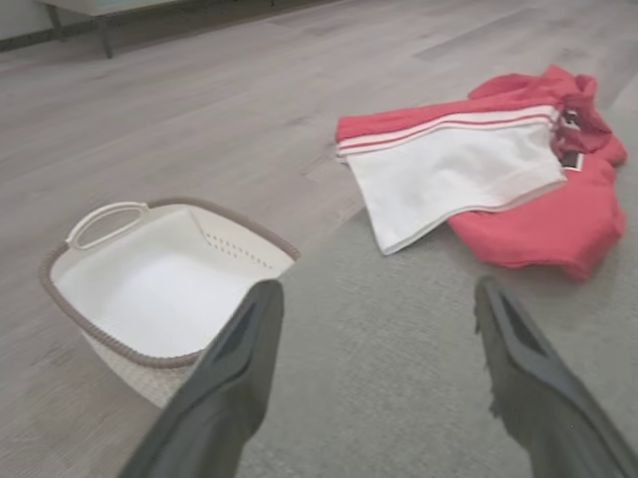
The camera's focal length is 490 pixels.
Could you figure out which of the spot at pixel (72, 173) and the spot at pixel (209, 407) is farther away?
Answer: The spot at pixel (72, 173)
farther from camera: the spot at pixel (448, 30) than the spot at pixel (44, 345)? Return a boolean.
Answer: True
If you measured from the camera, how much farther would the spot at pixel (240, 235) be than the spot at pixel (492, 175)? No need to be exact.
Answer: Roughly 15 inches
what depth is the spot at pixel (65, 124) at
No need to be exact.
Answer: Roughly 53 inches
